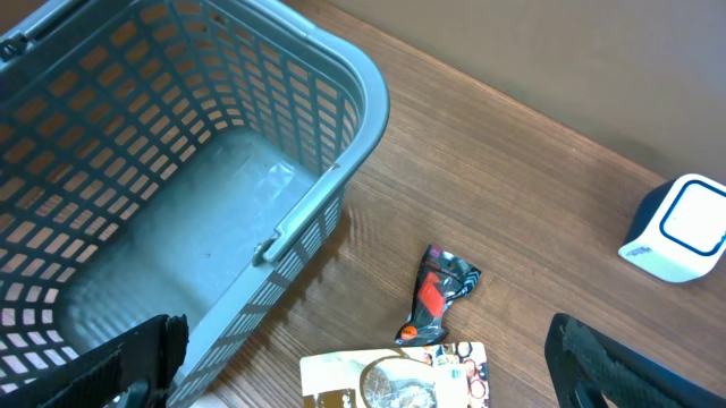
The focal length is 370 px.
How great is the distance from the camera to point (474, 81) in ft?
2.086

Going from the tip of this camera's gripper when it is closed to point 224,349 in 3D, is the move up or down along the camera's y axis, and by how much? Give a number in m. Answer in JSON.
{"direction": "down", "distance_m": 0.111}

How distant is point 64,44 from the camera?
1.086ft

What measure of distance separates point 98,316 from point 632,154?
835 mm

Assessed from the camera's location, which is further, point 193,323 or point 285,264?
point 193,323

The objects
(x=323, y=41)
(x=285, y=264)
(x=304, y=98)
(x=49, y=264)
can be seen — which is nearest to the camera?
(x=323, y=41)

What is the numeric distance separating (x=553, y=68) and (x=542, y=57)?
24 millimetres

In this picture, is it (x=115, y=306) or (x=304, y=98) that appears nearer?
(x=304, y=98)

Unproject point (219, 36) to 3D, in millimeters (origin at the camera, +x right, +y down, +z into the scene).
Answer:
(-159, -185, 403)

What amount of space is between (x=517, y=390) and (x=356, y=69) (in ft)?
1.439

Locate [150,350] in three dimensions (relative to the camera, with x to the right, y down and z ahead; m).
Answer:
(-0.049, 0.033, 0.083)

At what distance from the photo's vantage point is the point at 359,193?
56.3 cm

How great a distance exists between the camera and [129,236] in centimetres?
52.5

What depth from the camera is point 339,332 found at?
1.615ft

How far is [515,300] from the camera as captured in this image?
508mm

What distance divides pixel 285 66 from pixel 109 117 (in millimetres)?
222

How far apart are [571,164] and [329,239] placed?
398 millimetres

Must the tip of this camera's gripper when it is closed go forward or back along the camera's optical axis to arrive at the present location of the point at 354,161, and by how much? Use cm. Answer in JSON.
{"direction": "forward", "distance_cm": 17.4}

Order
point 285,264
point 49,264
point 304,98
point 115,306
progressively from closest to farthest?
point 285,264, point 304,98, point 49,264, point 115,306

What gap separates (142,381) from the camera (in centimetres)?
8.2

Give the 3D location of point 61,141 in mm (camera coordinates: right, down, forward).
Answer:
(-317, -67, 382)

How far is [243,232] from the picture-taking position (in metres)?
0.528

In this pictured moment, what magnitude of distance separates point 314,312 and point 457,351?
197 mm

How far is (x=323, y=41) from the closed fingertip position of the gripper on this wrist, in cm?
26.6

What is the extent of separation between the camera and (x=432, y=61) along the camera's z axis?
65.0cm

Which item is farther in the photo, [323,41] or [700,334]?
[700,334]

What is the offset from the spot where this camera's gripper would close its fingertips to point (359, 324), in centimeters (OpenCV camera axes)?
(-0.5, 12.8, 40.1)
